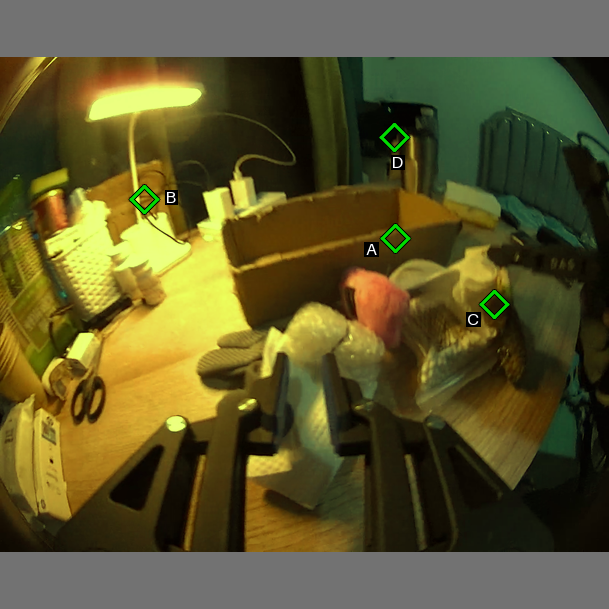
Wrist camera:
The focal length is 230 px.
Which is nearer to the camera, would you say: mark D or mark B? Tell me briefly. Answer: Mark B.
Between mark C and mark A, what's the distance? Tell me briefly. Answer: It's about 104 mm.
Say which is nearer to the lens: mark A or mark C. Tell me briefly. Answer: Pretty sure it's mark C.
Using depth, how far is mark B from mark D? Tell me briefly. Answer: My estimate is 1820 mm.
